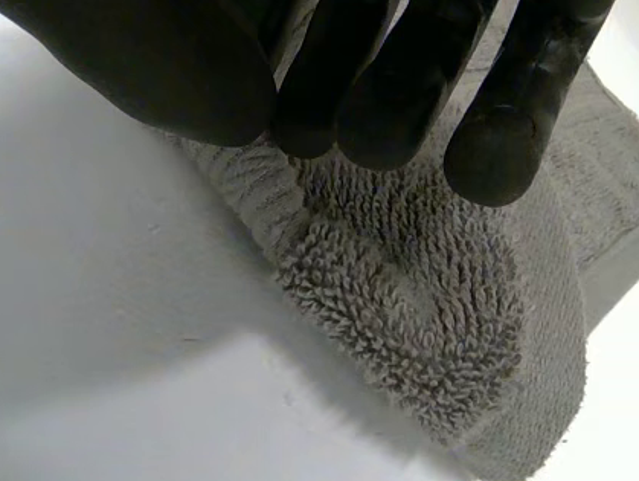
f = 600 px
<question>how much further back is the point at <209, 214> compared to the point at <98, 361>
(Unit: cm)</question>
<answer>2.9cm</answer>
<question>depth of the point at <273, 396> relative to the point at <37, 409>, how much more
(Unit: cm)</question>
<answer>2.9cm</answer>
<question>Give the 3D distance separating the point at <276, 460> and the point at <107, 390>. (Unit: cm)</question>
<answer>3.7cm</answer>
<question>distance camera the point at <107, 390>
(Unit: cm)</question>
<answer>10.5cm</answer>
